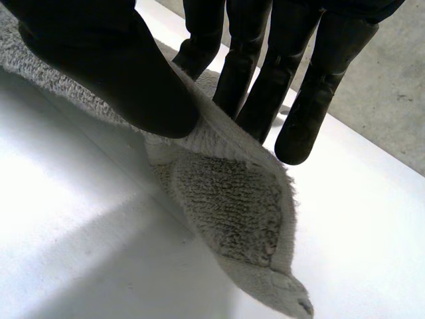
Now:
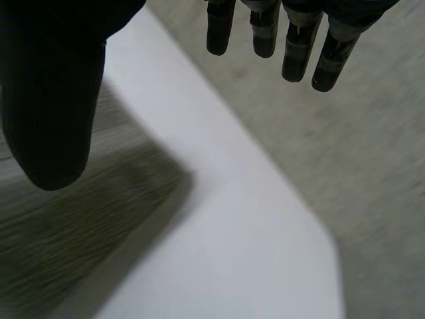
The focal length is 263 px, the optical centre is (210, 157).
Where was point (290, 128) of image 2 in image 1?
[376, 99]
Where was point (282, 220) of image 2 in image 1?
[399, 188]
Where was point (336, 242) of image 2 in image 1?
out of view
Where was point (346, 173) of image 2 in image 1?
out of view
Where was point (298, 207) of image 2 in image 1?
[410, 175]
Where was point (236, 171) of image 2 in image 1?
[336, 151]
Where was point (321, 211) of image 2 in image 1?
out of view
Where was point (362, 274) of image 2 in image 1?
out of view
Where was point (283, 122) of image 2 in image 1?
[367, 95]
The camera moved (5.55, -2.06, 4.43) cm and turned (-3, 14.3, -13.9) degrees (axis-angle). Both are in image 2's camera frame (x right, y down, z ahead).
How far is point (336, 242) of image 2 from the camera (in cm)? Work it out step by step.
Match in image 1: out of view, so can't triangulate
Estimated depth ~ 61.1 cm
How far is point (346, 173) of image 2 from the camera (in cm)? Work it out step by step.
Match in image 1: out of view, so can't triangulate
Estimated depth ~ 56.5 cm
